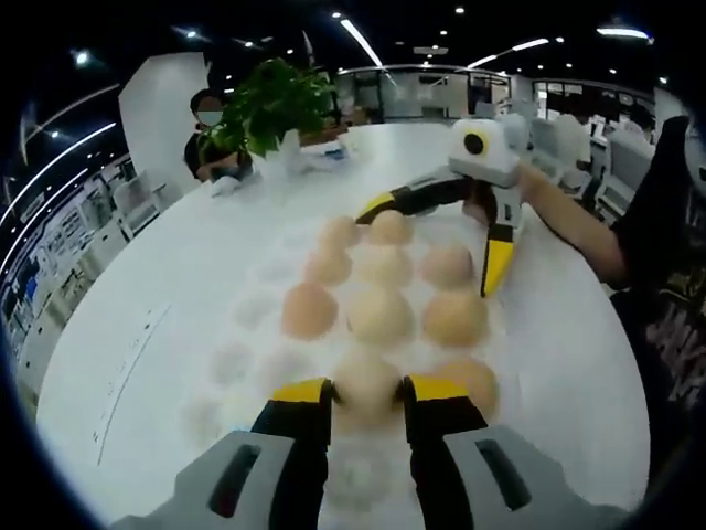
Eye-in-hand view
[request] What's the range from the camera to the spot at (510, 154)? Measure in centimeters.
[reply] The camera is 17.5 cm from the spot at (510, 154).
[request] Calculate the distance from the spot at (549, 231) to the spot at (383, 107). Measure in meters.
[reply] Approximately 6.157 m.
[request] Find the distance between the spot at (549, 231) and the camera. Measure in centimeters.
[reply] That's 26.6 cm.
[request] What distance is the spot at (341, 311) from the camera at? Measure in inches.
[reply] 6.6 in or so.
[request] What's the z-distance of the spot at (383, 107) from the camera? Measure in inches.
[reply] Looks like 193.5 in.
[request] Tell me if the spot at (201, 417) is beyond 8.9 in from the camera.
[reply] No
